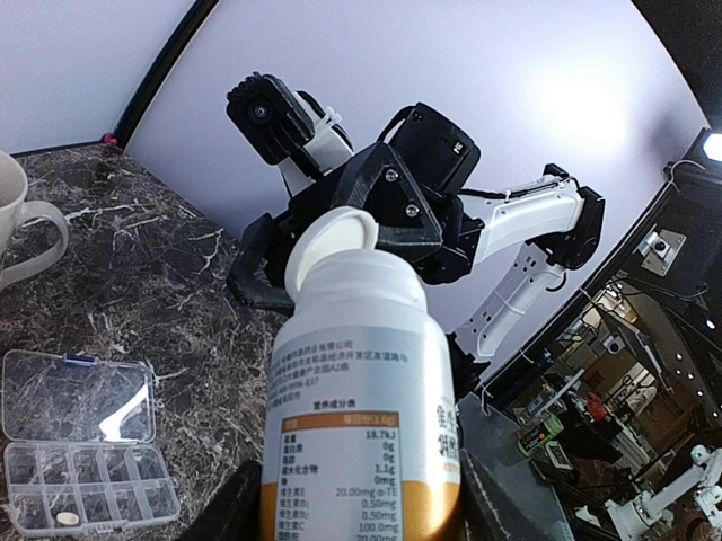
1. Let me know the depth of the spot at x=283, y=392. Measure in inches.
approximately 3.3 in
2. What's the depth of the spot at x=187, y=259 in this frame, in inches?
approximately 21.0 in
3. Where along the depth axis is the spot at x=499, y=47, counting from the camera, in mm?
approximately 614 mm
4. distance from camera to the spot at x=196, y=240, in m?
approximately 0.590 m
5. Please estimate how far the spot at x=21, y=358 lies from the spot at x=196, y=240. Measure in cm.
approximately 37.5 cm
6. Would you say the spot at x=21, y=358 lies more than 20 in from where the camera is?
nope
